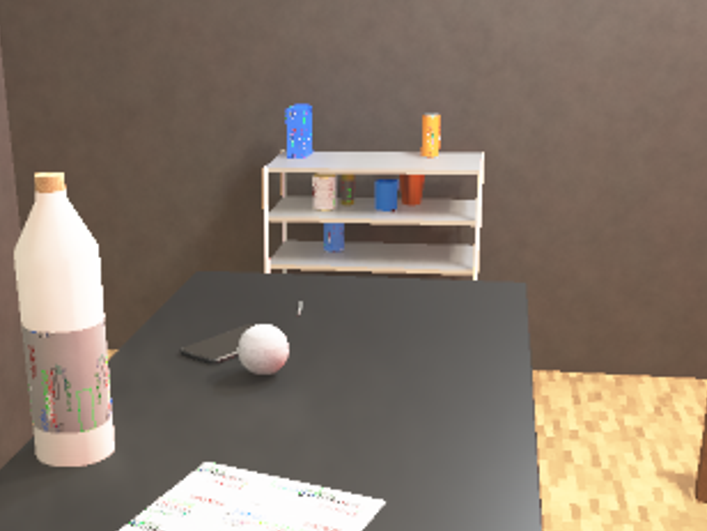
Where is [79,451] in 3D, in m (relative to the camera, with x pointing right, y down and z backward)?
(-0.296, 0.200, -1.090)

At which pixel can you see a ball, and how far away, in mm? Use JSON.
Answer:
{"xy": [262, 350], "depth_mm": 1324}

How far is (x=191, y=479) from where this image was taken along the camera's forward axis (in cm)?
106.9

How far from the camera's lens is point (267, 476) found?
1077 mm

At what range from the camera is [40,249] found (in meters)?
1.032

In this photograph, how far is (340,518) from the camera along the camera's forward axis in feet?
3.266

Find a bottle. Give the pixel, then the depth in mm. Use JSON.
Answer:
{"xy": [63, 332], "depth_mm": 1052}

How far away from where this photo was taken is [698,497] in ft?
9.082

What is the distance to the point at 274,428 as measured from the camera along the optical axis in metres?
1.196

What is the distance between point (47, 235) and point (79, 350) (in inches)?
4.91

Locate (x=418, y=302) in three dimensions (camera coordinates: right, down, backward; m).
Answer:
(0.103, 0.060, -1.670)

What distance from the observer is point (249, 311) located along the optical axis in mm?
1622

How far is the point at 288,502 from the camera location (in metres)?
1.025
